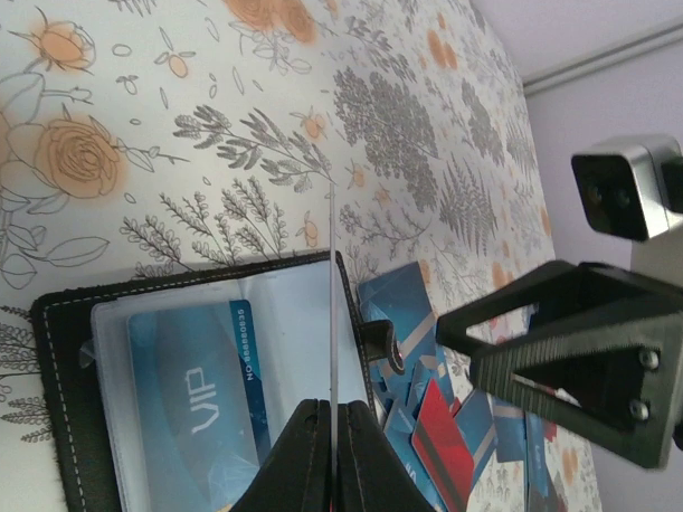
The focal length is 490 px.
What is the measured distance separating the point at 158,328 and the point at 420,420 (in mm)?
193

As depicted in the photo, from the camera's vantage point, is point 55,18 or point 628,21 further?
point 628,21

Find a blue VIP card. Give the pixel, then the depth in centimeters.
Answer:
[185, 377], 16.0 centimeters

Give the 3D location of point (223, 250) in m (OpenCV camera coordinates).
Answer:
(-0.049, -0.002, 0.197)

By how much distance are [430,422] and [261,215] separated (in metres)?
0.18

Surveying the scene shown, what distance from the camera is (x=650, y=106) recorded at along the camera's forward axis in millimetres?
758

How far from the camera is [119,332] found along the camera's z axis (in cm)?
14.4

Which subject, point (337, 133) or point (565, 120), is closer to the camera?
point (337, 133)

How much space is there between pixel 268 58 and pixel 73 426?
19.3cm

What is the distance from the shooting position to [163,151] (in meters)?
0.18

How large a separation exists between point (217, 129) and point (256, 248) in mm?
55

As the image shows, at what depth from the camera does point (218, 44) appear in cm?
21.9

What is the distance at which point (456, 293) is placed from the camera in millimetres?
394

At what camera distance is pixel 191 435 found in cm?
15.7

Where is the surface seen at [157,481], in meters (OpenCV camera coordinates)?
(-0.056, 0.069, 0.145)

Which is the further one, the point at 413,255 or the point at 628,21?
the point at 628,21

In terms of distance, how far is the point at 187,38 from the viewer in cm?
20.4

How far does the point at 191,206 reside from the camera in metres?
0.19
